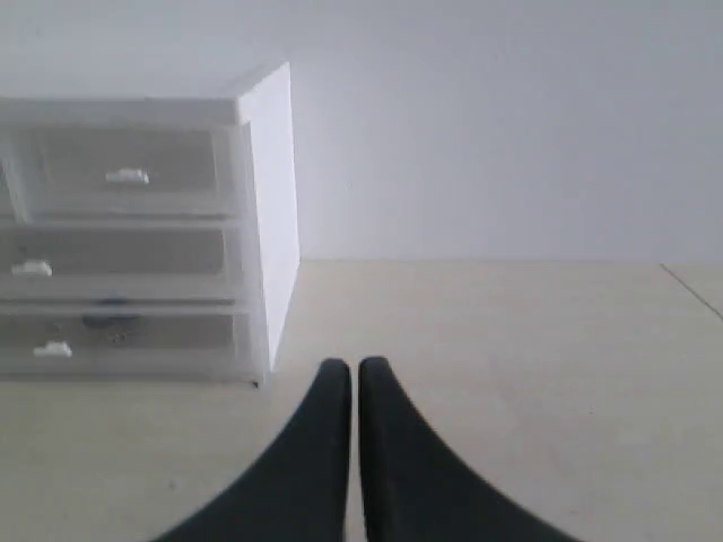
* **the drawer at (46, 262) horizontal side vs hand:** left
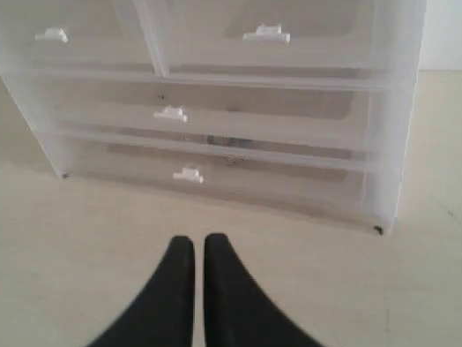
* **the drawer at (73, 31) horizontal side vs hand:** left
